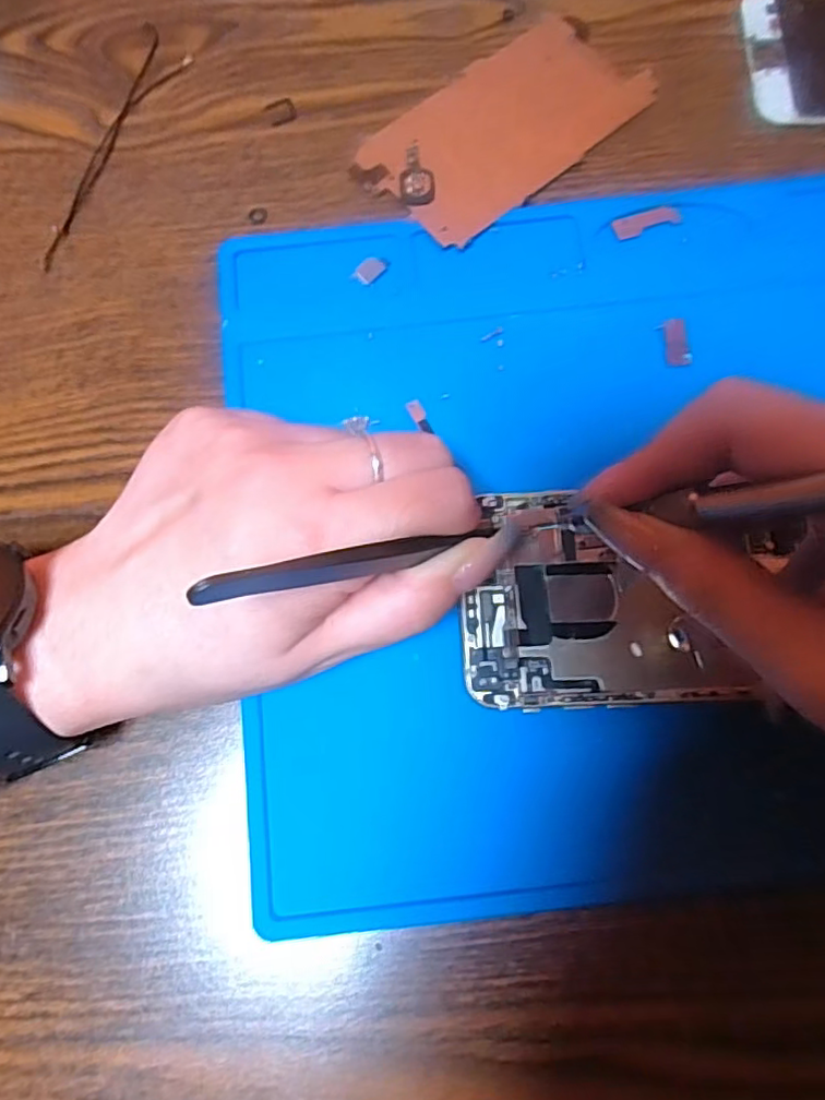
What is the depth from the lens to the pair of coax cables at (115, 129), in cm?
24.8
